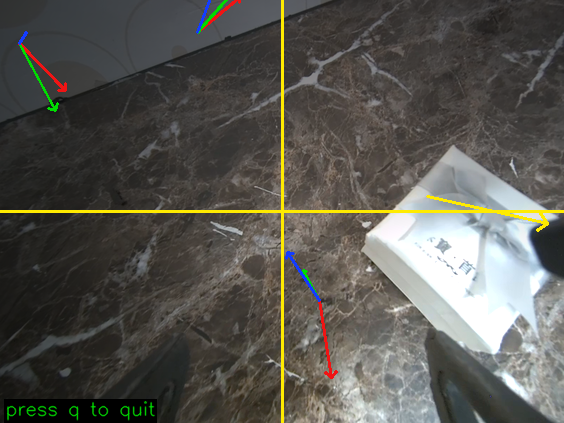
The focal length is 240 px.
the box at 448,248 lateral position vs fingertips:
0.077 meters right.
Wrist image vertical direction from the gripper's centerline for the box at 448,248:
Up.
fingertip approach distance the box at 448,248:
0.045 meters.
